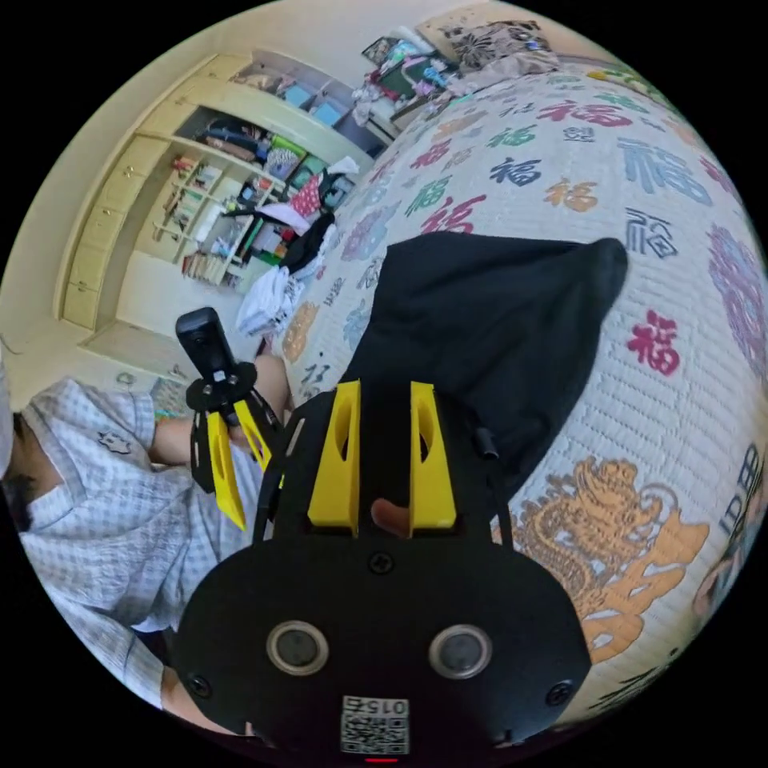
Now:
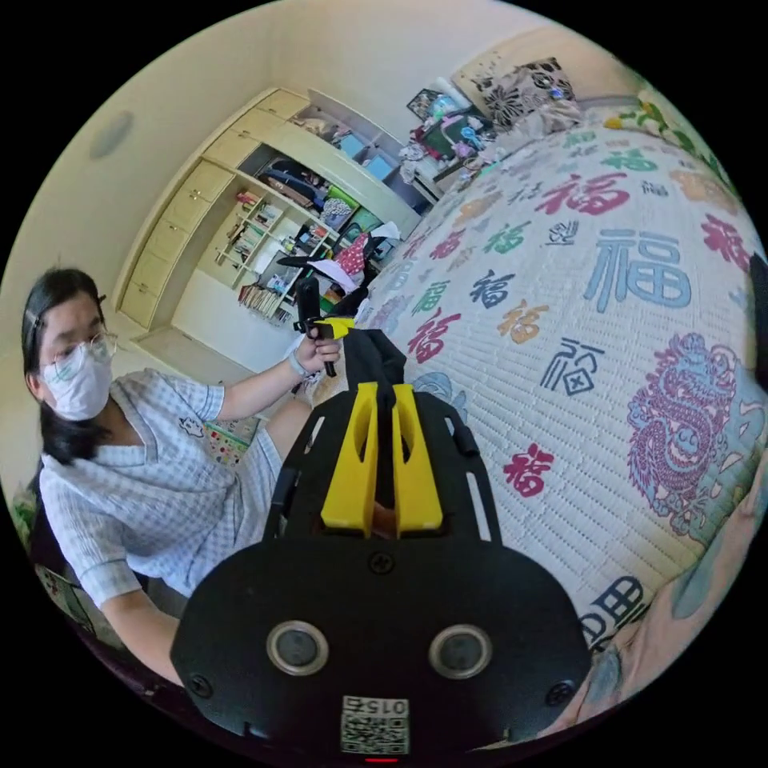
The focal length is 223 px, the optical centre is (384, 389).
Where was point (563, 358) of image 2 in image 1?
[637, 225]
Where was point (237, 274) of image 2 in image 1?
[177, 247]
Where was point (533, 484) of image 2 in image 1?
[668, 357]
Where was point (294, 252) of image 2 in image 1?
[238, 209]
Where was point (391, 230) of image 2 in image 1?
[348, 165]
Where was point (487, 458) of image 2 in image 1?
[601, 339]
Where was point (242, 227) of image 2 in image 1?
[179, 195]
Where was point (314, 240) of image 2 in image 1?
[258, 194]
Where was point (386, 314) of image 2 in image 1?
[365, 228]
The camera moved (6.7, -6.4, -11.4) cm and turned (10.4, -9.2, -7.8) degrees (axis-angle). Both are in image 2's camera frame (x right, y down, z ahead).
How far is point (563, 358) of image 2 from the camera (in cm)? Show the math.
Same point in image 1: (637, 225)
Lens distortion: too large to triangulate
Depth ≈ 17.4 cm
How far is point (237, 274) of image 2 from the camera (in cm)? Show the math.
Same point in image 1: (177, 247)
Lens distortion: too large to triangulate
Depth ≈ 208.0 cm
